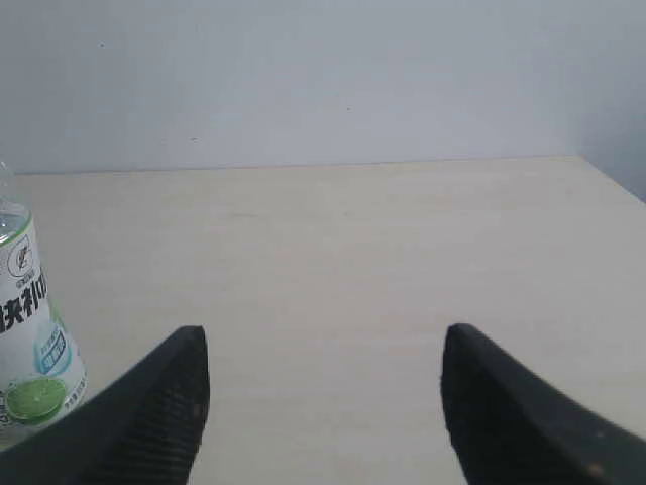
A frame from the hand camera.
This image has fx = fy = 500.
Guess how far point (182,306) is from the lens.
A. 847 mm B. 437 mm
B.
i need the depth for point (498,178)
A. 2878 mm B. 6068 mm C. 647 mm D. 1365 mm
C.
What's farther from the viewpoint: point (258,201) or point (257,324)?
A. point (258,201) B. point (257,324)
A.
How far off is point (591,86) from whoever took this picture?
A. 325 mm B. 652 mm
B.
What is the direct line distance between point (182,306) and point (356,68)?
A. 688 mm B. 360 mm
B.
